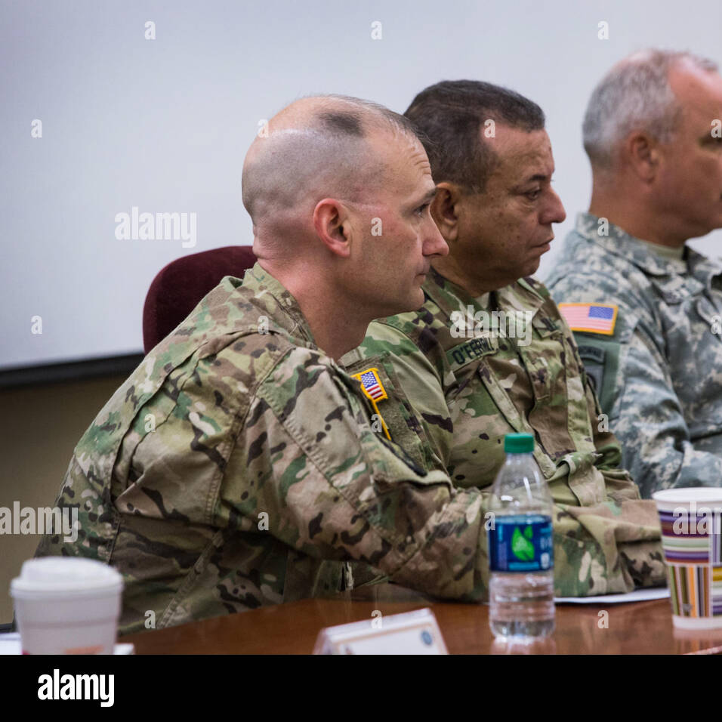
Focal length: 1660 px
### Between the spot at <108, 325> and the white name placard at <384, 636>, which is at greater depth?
spot at <108, 325>

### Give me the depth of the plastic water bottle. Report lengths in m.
1.60

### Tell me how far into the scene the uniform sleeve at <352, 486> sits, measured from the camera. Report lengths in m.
1.67

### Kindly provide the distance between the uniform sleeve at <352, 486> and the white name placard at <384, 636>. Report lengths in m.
0.23

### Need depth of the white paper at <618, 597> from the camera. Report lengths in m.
1.72

